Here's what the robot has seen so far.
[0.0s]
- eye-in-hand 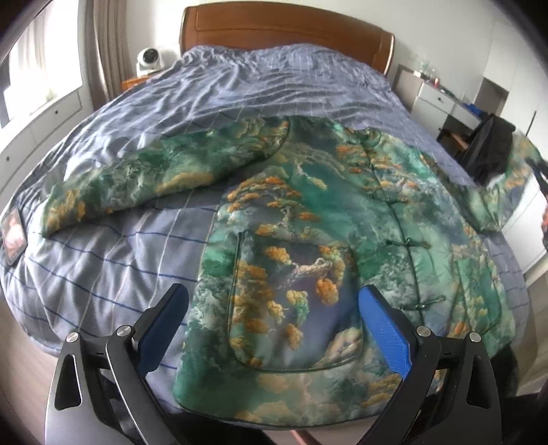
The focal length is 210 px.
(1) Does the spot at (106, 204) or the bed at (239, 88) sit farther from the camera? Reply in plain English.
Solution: From the camera's viewpoint, the farther of the spot at (106, 204) and the bed at (239, 88) is the bed at (239, 88).
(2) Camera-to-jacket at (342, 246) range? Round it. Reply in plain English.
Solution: The scene depth at the jacket at (342, 246) is 26 cm.
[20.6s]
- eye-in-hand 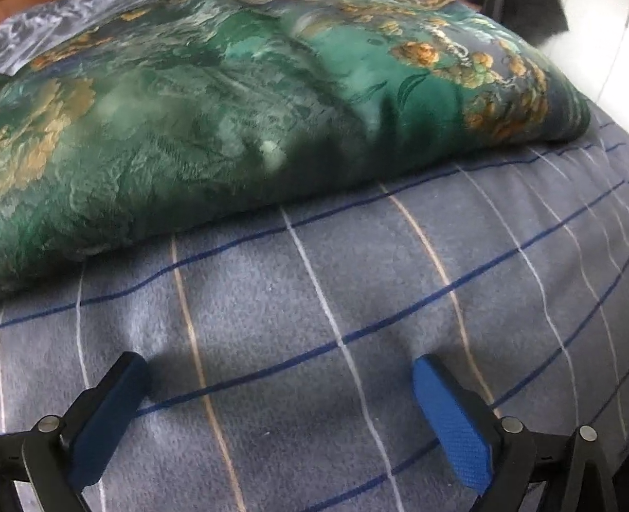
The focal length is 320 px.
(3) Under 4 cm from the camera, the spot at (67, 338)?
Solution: Nope.
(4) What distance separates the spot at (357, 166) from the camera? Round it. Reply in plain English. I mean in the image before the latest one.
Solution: Looking through the camera, the spot at (357, 166) is about 40 cm away.
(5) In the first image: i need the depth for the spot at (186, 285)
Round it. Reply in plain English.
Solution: The depth of the spot at (186, 285) is 22 cm.
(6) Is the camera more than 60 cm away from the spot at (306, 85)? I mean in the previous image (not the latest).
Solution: Yep.
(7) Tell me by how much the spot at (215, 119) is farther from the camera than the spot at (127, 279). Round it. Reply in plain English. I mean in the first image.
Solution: Relative to the camera, the spot at (215, 119) is deeper than the spot at (127, 279) by 24 cm.
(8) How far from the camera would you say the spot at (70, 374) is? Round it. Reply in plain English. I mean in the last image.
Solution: The distance between the camera and the spot at (70, 374) comes out to 8 cm.
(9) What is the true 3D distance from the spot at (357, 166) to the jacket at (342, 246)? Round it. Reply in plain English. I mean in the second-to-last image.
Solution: The distance separating the spot at (357, 166) and the jacket at (342, 246) is roughly 23 cm.
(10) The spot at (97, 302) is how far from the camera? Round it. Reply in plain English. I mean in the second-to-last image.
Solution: The photo places the spot at (97, 302) at a depth of 19 cm.
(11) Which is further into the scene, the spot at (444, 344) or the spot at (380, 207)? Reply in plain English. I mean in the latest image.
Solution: Of the spot at (444, 344) and the spot at (380, 207), the more remote from the camera is the spot at (380, 207).
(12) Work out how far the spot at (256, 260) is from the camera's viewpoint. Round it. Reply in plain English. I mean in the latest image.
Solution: Seen from the camera, the spot at (256, 260) lies at a depth of 12 cm.
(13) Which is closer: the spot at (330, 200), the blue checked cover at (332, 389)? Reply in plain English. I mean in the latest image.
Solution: Between the spot at (330, 200) and the blue checked cover at (332, 389), the lens is nearest to the blue checked cover at (332, 389).
